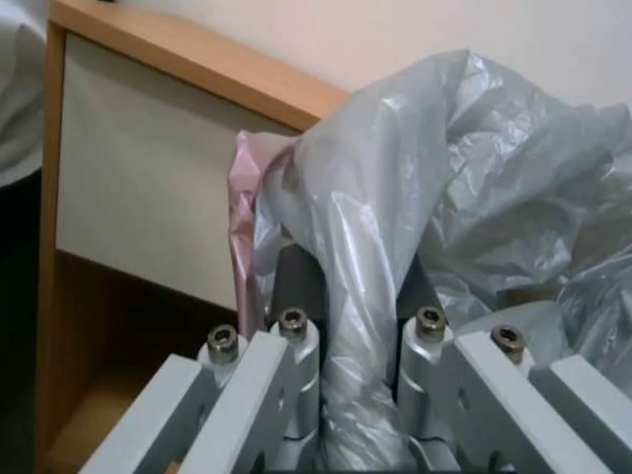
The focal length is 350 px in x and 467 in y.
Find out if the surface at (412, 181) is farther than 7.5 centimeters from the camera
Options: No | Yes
Yes
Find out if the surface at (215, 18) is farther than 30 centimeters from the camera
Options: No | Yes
Yes
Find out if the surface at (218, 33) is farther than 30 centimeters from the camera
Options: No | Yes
Yes
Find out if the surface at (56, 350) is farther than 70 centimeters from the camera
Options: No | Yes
No
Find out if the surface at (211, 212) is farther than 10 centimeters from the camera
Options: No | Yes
Yes
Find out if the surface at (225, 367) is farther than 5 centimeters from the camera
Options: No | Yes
Yes
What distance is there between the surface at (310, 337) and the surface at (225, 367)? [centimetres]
2.3 centimeters.
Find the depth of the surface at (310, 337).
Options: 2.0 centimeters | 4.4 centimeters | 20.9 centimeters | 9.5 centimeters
9.5 centimeters
